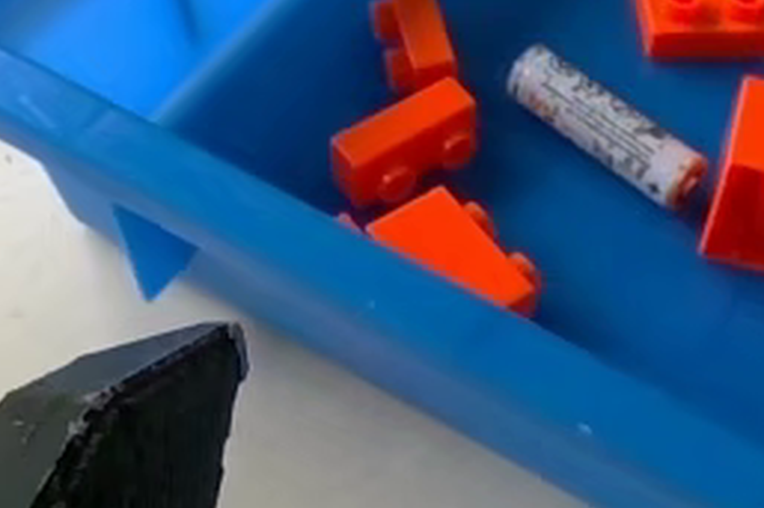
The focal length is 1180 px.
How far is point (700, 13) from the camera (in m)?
0.265
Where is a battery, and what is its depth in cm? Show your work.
Pixel: (616, 135)
Endpoints: (516, 65), (694, 189)
Size in pixels = √((694 - 516)² + (189 - 65)²) = 217 px
Physical size ≈ 4.6 cm
Distance = focal length × physical size / size in pixels = 1180 × 4.6 / 217 = 25.0 cm
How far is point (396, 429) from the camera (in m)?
0.217
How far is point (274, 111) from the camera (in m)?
0.250
